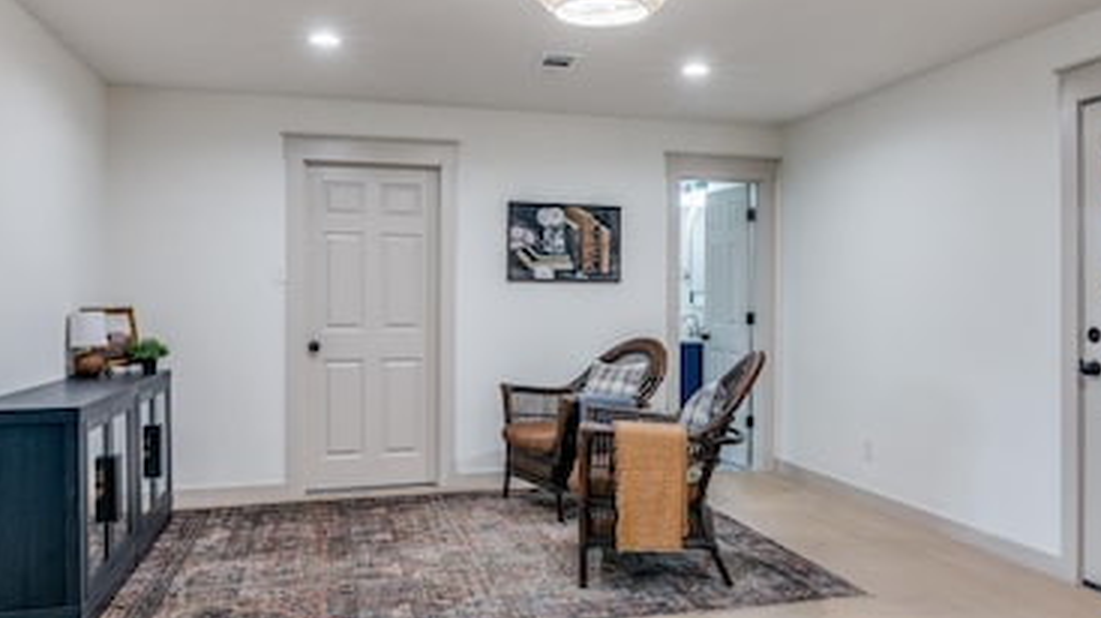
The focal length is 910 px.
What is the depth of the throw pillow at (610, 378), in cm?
522.3
